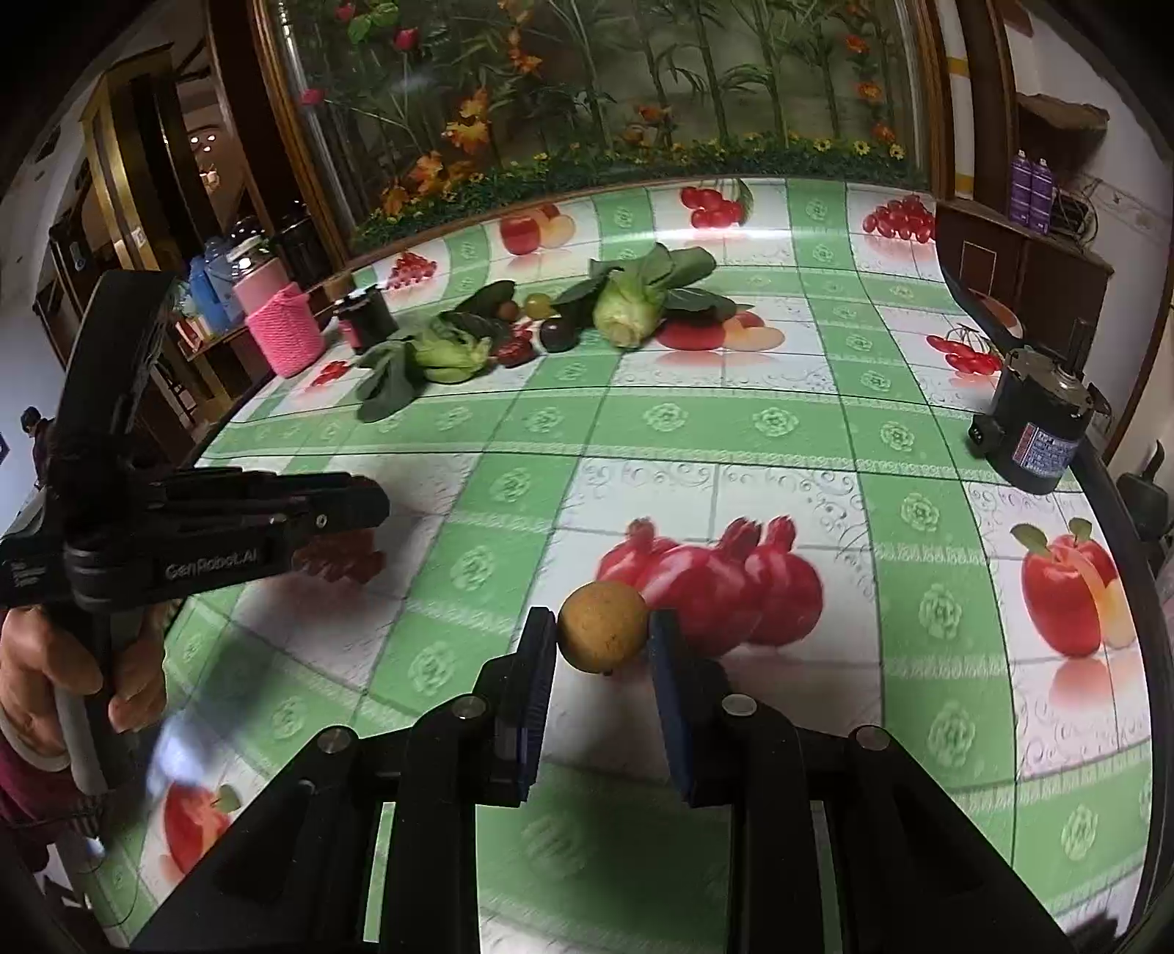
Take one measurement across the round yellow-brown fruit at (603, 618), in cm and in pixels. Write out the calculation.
Real size ≈ 2.5 cm
Opposite edges: (603, 581), (603, 672)
Size in the image = 672 − 581 = 91 px
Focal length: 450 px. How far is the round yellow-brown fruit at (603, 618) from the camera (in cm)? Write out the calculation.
Distance = focal length × real size / size in the image = 450 × 2.5 / 91 = 12.4 cm
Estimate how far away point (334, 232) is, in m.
1.07
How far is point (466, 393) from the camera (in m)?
0.30
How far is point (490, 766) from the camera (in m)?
0.07
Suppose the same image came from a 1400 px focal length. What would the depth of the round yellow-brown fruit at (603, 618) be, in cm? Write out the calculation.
Distance = focal length × real size / size in the image = 1400 × 2.5 / 91 = 38.5 cm
